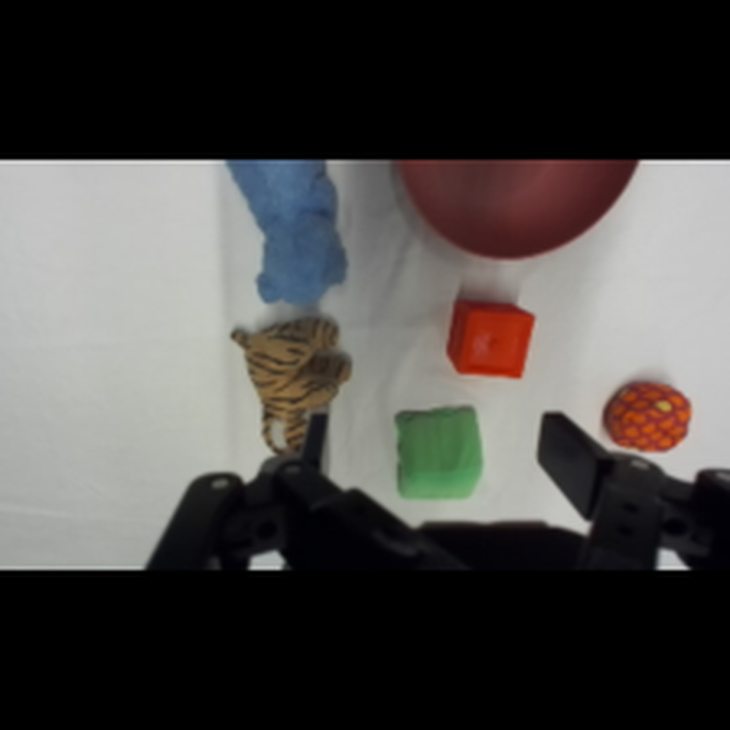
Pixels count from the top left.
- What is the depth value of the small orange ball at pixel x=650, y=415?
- About 14.3in.
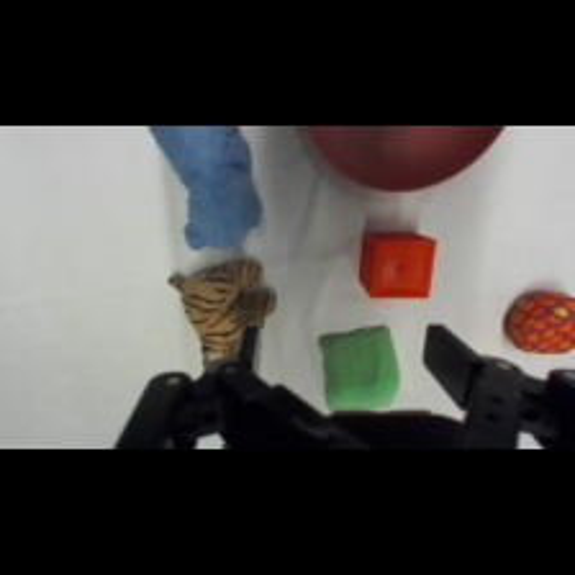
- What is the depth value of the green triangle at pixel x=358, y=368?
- About 13.3in.
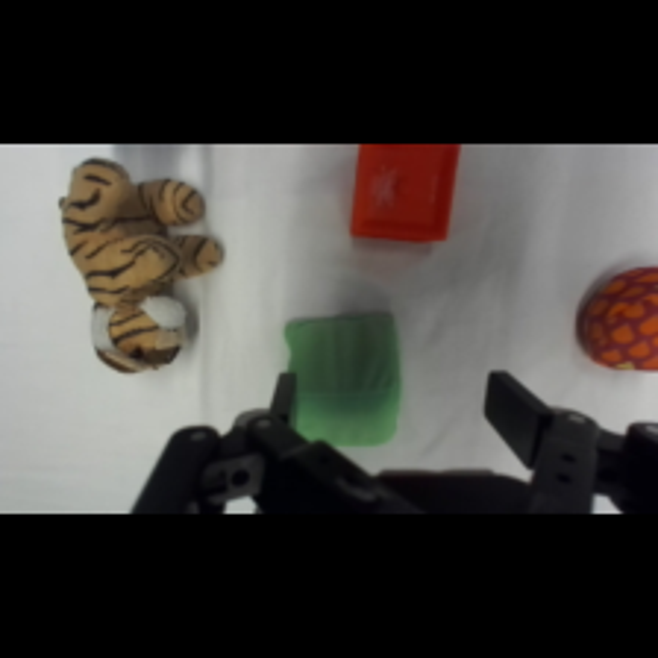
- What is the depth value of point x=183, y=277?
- About 10.3in.
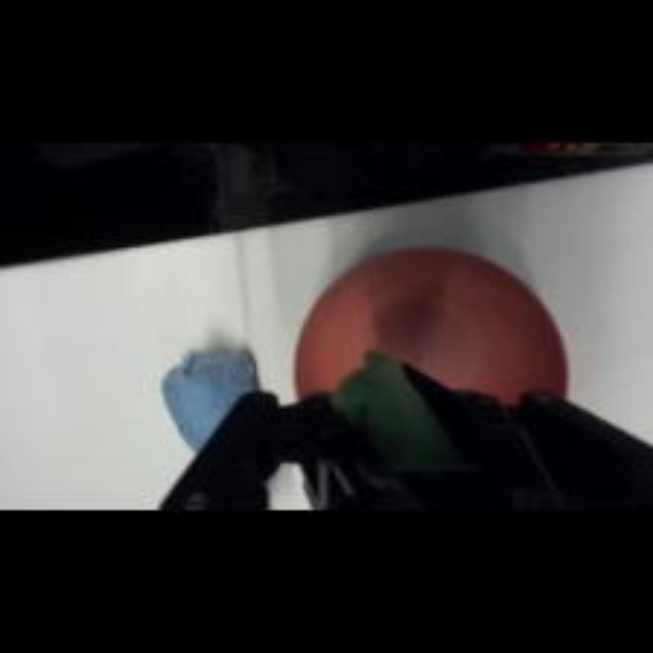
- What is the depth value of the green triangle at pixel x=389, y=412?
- About 4.9in.
